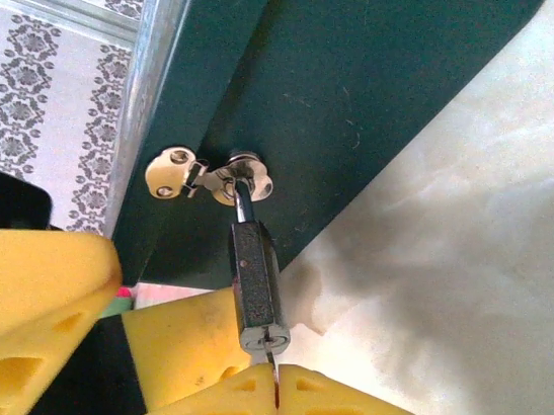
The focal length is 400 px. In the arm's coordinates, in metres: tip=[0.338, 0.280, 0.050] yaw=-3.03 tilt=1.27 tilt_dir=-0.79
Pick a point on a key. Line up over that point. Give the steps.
Key: pixel (272, 363)
Spot straight below the gripper: (275, 385)
Offset right in the picture ≈ 0.005 m
Offset up in the picture ≈ 0.005 m
Picture right, in the arm's axes = (cos(yaw), sin(yaw)) = (cos(-3.03), sin(-3.03)) = (-0.994, -0.111)
Picture up, in the arm's axes = (-sin(yaw), cos(yaw)) = (0.111, -0.994)
Move = offset right × picture right + offset up × picture up = 0.005 × (-0.994, -0.111) + 0.005 × (0.111, -0.994) = (-0.004, -0.006) m
Target = tip + move = (0.338, 0.280) + (-0.004, -0.006) = (0.334, 0.274) m
Distance to move = √((-0.004)² + (-0.006)²) = 0.007 m
Lined up before moving (within 0.02 m)? 0.007 < 0.02, so yes
